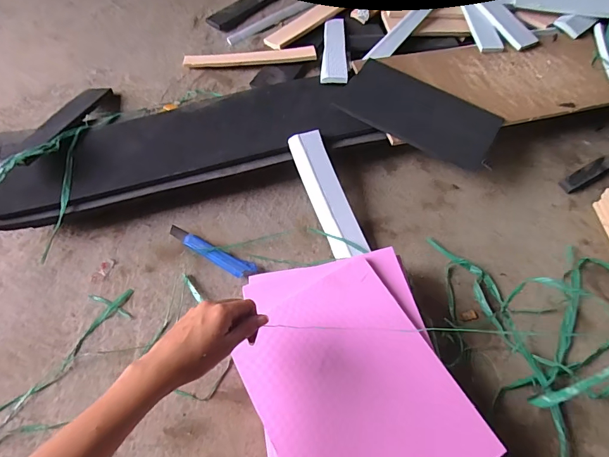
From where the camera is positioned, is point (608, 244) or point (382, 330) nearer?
point (382, 330)

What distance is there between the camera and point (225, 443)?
0.514m

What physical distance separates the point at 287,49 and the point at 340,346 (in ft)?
2.228

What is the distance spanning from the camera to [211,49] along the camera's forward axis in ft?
2.994

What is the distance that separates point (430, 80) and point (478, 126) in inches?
6.63

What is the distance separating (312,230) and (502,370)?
0.354m

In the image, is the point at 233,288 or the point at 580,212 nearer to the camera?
the point at 233,288

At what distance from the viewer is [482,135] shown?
2.239 feet

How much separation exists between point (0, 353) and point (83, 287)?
0.438 feet

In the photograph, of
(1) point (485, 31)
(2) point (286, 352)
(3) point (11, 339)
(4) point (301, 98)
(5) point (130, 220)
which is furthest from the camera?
(1) point (485, 31)

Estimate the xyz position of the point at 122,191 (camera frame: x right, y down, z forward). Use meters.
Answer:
(-0.293, -0.060, 0.633)

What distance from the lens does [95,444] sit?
28.9 cm

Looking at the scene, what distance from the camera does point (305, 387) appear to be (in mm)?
482

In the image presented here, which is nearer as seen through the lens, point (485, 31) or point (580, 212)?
point (580, 212)

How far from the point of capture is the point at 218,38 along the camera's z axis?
934 millimetres

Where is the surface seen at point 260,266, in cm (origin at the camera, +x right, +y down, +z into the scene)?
(-7.2, 6.1, 63.9)

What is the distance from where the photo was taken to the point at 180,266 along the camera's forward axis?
24.77 inches

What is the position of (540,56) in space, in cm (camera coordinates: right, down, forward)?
(50.1, -36.5, 83.8)

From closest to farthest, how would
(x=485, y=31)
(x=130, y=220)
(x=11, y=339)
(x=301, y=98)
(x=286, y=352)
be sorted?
(x=286, y=352) < (x=11, y=339) < (x=130, y=220) < (x=301, y=98) < (x=485, y=31)

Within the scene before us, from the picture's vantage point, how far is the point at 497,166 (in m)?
0.772

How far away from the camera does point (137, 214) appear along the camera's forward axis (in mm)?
681

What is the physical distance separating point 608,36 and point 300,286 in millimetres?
866

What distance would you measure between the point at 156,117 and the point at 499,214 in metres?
0.649
